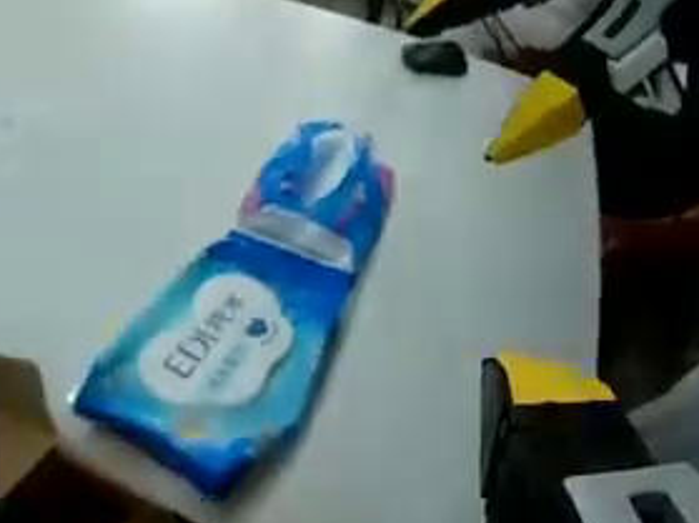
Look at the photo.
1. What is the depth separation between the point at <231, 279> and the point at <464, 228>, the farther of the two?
12.9 centimetres
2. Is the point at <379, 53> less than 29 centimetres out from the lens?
nope
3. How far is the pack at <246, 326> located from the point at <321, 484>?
11.3 centimetres
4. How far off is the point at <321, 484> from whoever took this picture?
30.9 centimetres
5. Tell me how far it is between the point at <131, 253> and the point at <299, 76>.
33.1 centimetres
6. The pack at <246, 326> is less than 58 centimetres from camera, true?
yep
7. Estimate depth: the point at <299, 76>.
60.8 centimetres
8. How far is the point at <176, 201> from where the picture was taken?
43.5 centimetres
